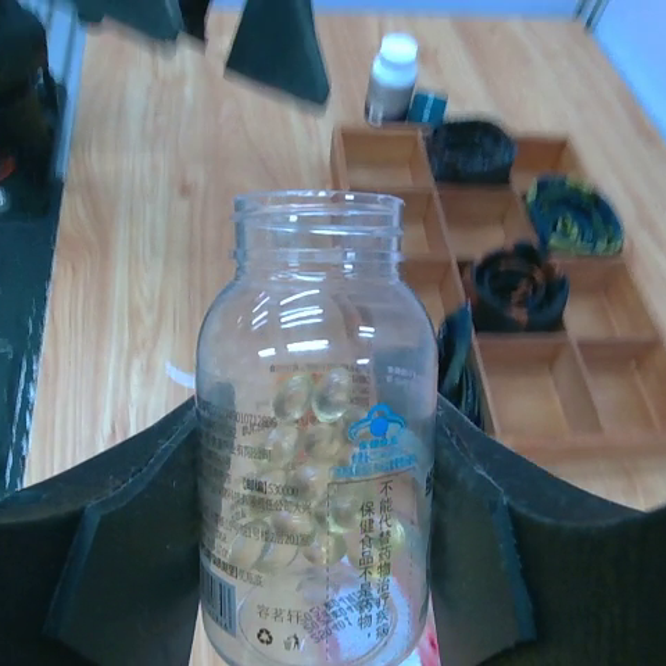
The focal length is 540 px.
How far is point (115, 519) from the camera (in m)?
0.075
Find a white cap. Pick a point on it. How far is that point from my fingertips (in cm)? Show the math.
Where the fingertips would meet: pixel (320, 400), depth ≈ 14.9 cm
White cap: pixel (398, 49), depth ≈ 55.9 cm
Ahead = object depth - fingertip depth = 55.9 - 14.9 = 41.0 cm
Right of the fingertips ≈ 6.3 cm
Down from the fingertips ≈ -31.1 cm
Total distance = √(ahead² + right² + down²) = √(41.0² + 6.3² + (-31.1)²) = 51.8 cm
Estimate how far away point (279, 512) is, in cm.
9.6
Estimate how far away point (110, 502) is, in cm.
7.4
